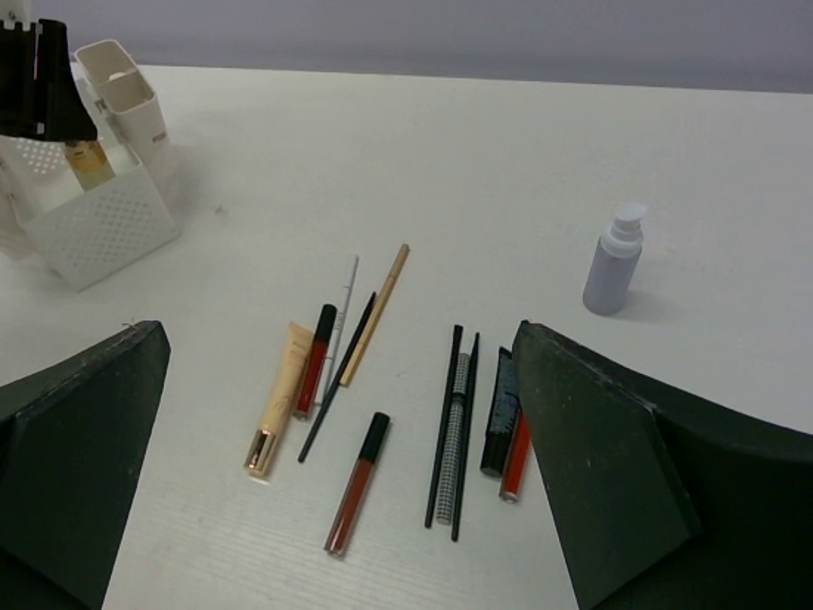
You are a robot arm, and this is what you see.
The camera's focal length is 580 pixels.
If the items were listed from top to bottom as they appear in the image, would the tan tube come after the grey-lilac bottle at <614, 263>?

Yes

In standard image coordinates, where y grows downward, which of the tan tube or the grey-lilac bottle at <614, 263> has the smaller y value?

The grey-lilac bottle

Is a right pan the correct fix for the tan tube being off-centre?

No

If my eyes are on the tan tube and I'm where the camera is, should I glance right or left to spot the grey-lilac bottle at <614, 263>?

Right

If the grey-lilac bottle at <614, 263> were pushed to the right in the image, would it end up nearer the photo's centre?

No

